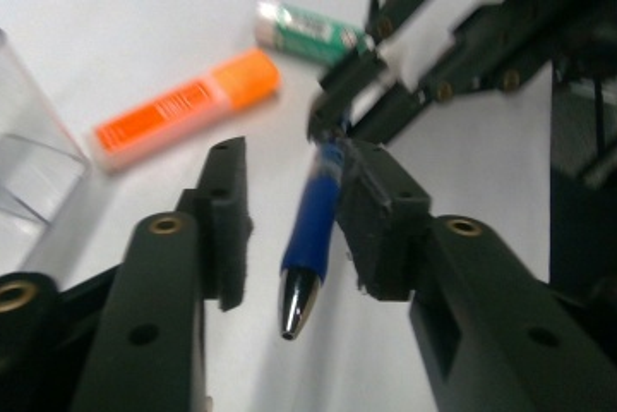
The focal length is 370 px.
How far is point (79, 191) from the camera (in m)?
0.200
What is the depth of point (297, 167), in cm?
21.4
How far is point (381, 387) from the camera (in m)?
0.166
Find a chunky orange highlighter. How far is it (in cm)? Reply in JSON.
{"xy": [185, 107], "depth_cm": 20.6}
